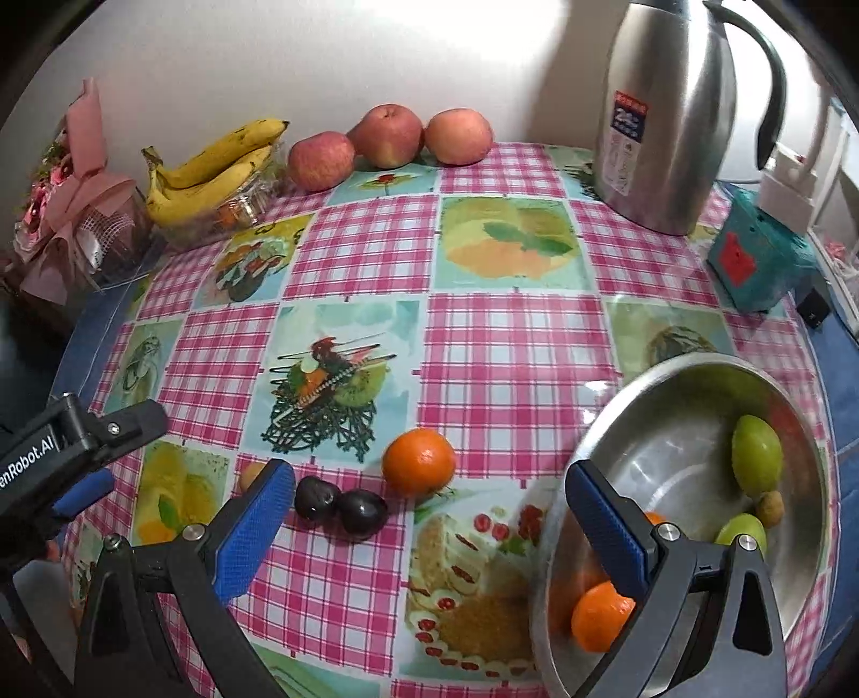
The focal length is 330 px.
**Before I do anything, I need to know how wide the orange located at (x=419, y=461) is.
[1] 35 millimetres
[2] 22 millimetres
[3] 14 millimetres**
[1] 35 millimetres

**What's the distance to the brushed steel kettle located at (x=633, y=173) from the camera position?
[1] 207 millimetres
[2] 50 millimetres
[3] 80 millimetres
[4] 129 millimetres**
[1] 207 millimetres

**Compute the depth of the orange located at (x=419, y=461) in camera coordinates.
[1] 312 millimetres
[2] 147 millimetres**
[2] 147 millimetres

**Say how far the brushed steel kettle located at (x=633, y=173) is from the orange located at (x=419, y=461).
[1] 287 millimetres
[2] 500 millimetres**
[1] 287 millimetres

